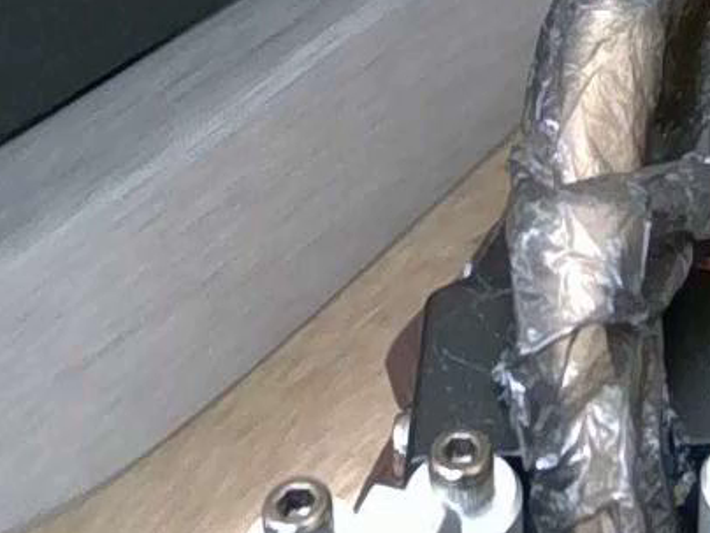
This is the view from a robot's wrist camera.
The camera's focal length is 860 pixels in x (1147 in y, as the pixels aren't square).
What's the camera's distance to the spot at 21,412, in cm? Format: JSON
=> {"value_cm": 44.6}
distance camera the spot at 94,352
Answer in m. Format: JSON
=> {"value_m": 0.450}
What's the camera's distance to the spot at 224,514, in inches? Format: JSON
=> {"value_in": 19.9}
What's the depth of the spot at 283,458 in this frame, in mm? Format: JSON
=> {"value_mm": 518}
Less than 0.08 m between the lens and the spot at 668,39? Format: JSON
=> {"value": false}
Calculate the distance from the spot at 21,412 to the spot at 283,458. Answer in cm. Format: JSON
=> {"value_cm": 14.1}
